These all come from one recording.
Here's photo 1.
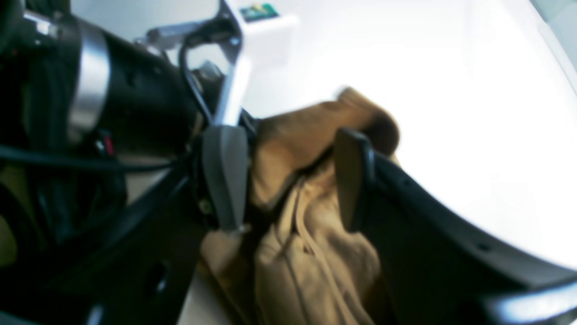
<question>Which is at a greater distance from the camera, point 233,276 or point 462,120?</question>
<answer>point 462,120</answer>
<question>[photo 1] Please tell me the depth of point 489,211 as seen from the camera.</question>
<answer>277 mm</answer>
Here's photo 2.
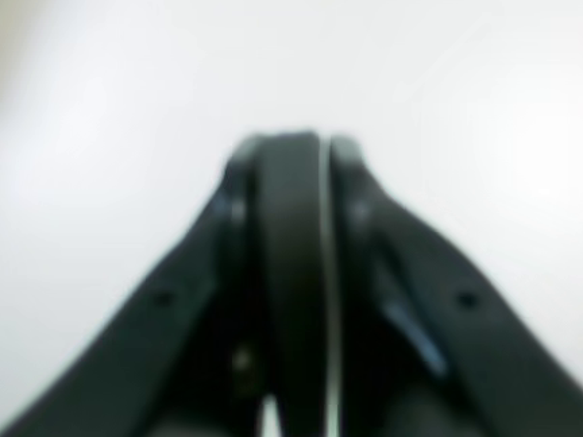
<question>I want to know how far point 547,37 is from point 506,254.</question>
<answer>68 mm</answer>
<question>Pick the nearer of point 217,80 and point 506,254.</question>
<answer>point 506,254</answer>
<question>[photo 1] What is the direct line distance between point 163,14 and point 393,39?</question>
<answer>280 mm</answer>
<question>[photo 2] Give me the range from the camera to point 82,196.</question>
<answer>213 mm</answer>
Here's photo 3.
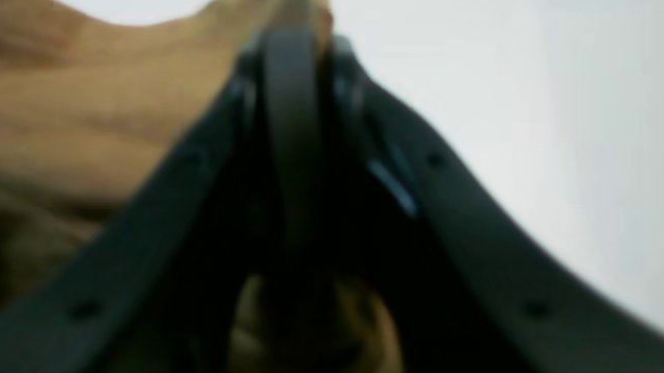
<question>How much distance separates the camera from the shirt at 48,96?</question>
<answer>223 mm</answer>
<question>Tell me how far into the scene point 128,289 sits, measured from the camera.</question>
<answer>63 mm</answer>
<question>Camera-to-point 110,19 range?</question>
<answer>252 mm</answer>
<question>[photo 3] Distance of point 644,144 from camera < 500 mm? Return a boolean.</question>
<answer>true</answer>
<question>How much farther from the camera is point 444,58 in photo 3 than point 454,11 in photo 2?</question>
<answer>48 mm</answer>
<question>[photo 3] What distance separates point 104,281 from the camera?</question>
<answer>64 mm</answer>
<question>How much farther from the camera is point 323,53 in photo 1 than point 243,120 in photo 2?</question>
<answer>82 mm</answer>
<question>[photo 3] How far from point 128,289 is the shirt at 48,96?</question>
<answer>192 mm</answer>
